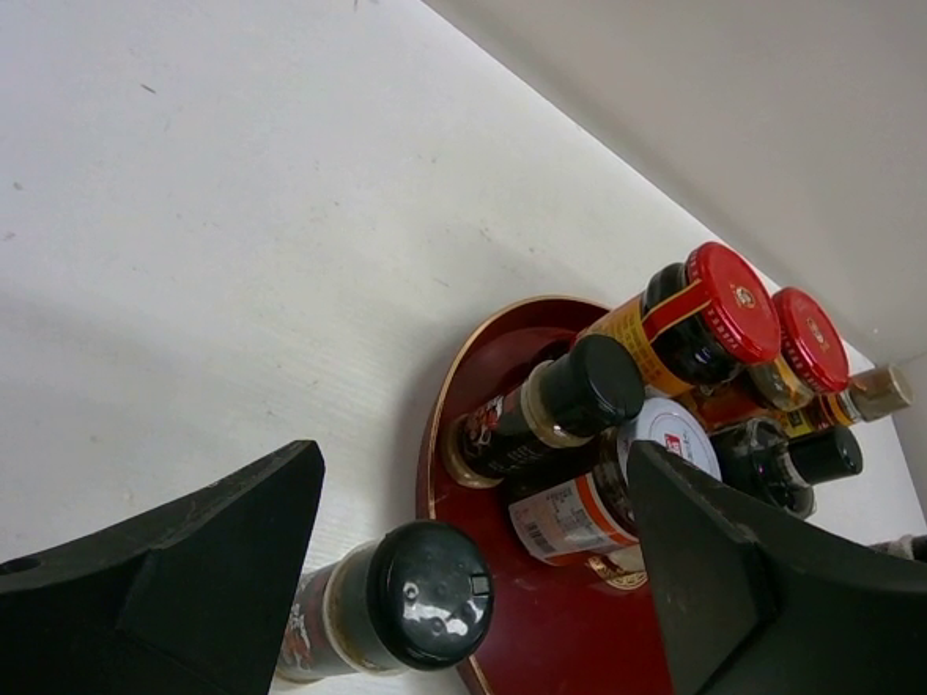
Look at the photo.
How far is the small black-capped shaker bottle seen at (403, 604) from my fingertips?
A. 3 centimeters B. 5 centimeters
B
